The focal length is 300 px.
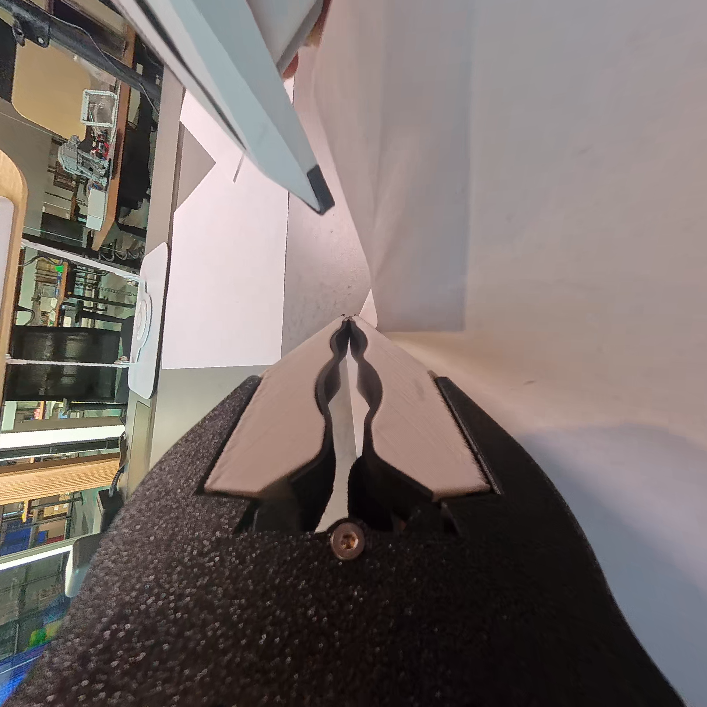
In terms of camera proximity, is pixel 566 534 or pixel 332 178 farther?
pixel 332 178

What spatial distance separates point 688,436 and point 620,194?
0.067 m

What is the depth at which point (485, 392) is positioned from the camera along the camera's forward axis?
10.6 centimetres

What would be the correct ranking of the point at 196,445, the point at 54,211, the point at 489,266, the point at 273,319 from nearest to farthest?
the point at 196,445 < the point at 489,266 < the point at 273,319 < the point at 54,211

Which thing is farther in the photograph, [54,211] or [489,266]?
[54,211]

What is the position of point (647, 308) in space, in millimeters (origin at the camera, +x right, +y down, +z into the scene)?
(78, -12, 79)

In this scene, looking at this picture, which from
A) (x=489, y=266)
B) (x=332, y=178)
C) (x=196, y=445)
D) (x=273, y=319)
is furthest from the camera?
(x=273, y=319)

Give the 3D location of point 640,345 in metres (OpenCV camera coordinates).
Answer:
(0.077, -0.002, 0.079)

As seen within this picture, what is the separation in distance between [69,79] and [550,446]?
226.3cm

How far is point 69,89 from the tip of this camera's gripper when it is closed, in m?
2.146

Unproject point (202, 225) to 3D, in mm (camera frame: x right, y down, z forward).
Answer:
(-168, -142, 330)

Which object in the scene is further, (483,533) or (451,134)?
(451,134)

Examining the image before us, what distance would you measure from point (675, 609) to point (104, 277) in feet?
18.336

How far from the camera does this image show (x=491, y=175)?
0.364 feet

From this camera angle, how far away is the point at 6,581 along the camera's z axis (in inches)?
119.30

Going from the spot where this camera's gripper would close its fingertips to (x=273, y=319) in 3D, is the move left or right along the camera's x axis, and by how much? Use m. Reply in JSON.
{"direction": "left", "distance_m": 0.057}

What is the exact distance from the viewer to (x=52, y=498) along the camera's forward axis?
4.724 m

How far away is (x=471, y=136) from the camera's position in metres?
0.118

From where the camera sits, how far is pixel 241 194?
10.45 inches

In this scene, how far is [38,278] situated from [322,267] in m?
4.970

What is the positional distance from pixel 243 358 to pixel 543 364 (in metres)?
0.206

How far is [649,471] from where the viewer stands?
0.076m

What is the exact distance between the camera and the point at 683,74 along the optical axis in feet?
0.255

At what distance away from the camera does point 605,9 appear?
9.1cm

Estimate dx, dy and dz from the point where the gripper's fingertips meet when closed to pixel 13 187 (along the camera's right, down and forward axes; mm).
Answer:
(-384, -173, 182)

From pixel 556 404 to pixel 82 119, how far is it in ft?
7.202

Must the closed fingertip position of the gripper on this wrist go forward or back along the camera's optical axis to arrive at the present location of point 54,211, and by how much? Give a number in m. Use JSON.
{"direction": "forward", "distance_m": 3.058}
